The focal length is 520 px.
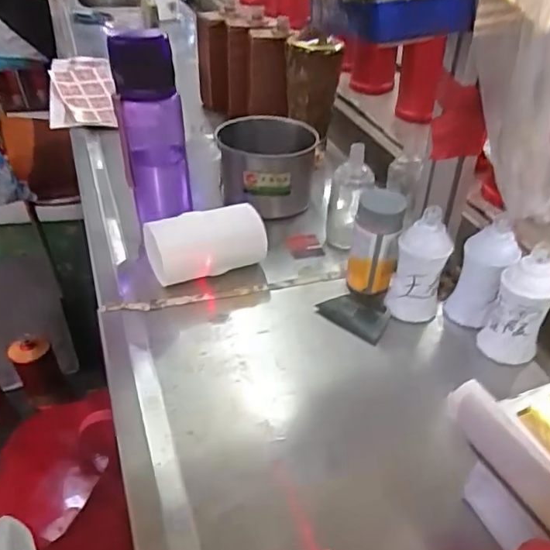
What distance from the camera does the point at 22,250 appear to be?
2009 millimetres

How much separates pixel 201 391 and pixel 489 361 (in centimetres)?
29.8

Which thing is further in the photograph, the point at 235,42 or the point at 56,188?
the point at 56,188

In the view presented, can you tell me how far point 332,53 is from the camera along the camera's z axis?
0.90 metres

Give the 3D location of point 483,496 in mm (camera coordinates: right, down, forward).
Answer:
(158, 166, 364)

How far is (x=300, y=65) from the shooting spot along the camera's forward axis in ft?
2.99

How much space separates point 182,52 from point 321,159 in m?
1.19

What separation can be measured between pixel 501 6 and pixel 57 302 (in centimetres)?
153.6

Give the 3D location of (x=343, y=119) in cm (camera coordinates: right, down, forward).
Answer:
(12.2, -25.9, 99.5)

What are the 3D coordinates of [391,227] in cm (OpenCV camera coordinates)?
(12.6, -4.6, 58.3)

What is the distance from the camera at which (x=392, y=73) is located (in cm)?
113.1

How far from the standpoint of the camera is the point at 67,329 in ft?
5.38

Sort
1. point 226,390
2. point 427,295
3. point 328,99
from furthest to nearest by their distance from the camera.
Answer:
point 328,99, point 427,295, point 226,390

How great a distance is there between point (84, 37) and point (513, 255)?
156.3 centimetres

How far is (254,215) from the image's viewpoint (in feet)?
2.16

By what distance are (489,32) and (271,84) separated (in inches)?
25.22

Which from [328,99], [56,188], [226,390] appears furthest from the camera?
[56,188]

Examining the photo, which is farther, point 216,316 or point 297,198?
point 297,198

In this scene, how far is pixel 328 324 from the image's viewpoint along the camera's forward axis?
0.58m

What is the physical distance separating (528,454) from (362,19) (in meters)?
0.35

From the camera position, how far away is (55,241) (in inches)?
78.26

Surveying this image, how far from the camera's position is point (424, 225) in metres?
0.54

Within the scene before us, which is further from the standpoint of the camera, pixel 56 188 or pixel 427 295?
pixel 56 188
